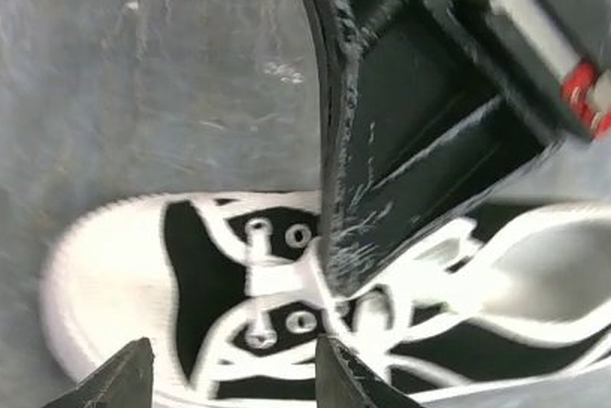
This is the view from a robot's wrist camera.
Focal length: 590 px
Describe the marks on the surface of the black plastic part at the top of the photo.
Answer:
The black plastic is covered in pale scratches and scuffs, especially along its edges.
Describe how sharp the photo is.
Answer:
Somewhat soft, blurry toward the edges
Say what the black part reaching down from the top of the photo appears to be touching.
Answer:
The shoe's white laces
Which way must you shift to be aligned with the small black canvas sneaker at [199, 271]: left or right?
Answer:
left
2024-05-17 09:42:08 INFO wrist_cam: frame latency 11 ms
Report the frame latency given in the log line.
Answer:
11 ms
